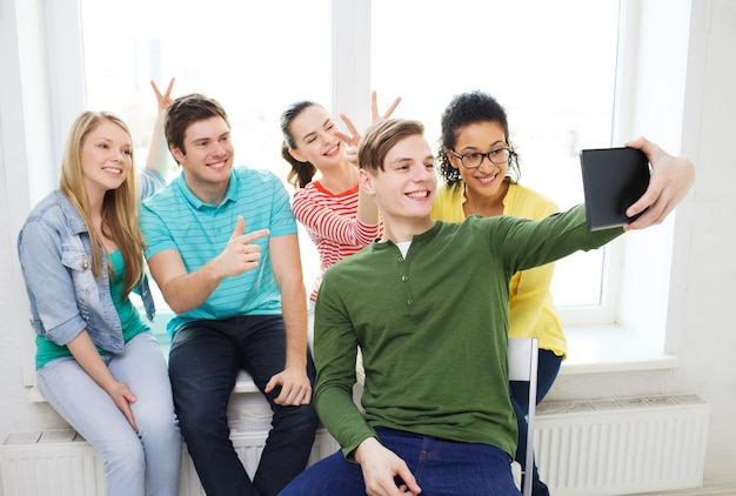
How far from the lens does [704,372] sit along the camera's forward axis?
2.37 metres

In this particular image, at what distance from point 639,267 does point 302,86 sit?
1.38 m

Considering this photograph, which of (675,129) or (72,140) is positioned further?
(675,129)

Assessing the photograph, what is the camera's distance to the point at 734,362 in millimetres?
2381

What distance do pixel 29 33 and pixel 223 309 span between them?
3.34 ft

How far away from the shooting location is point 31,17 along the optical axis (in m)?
2.05

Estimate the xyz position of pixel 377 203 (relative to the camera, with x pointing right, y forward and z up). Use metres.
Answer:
(0.02, 1.64, 0.11)

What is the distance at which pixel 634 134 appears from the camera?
2496mm

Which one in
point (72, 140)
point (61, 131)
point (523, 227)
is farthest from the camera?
point (61, 131)

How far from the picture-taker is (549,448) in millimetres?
2189

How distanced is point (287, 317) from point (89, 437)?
0.61m

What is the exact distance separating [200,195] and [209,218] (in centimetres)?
8

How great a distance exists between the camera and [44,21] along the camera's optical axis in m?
2.13

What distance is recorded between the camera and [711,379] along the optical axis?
2.38 meters

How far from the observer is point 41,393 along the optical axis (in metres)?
2.00

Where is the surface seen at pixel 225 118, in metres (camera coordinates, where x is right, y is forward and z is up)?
(-0.42, 1.99, 0.38)

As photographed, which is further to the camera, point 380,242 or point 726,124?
point 726,124

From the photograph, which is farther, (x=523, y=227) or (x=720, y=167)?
(x=720, y=167)

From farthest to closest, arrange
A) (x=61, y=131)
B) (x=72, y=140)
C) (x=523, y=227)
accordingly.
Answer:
1. (x=61, y=131)
2. (x=72, y=140)
3. (x=523, y=227)

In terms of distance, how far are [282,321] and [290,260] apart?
0.22 m

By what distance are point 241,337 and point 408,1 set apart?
4.17 feet

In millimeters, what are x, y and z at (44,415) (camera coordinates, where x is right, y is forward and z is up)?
(-1003, 2088, -519)

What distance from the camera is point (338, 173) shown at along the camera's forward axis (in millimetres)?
2119
